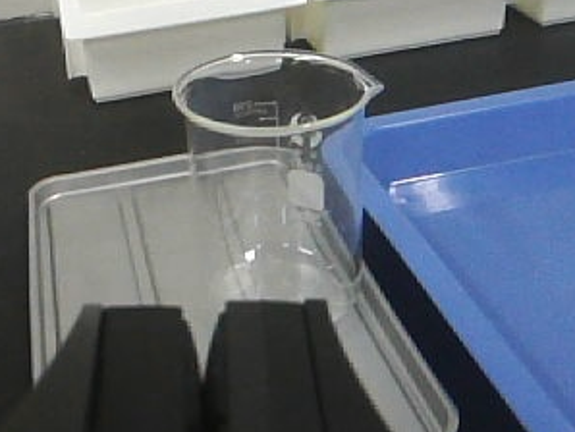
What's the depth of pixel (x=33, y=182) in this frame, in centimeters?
~51.6 cm

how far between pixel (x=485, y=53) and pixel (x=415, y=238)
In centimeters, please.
~27.9 cm

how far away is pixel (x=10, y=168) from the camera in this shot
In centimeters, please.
~53.1 cm

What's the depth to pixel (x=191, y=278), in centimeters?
~42.3 cm

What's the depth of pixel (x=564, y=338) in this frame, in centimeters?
~38.3 cm

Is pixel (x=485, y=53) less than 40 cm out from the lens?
nope

